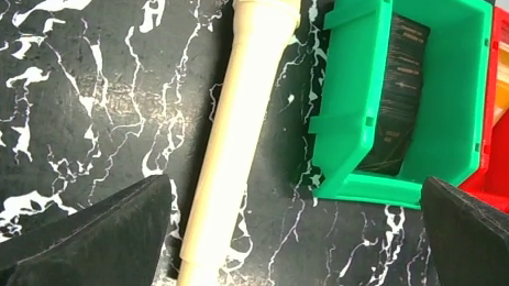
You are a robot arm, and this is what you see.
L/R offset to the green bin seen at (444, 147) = Right 12 centimeters.
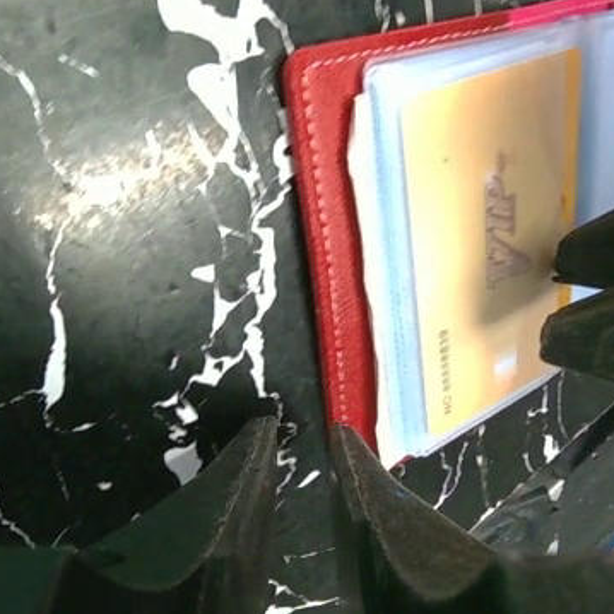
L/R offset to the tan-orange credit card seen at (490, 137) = Right 4 centimeters.
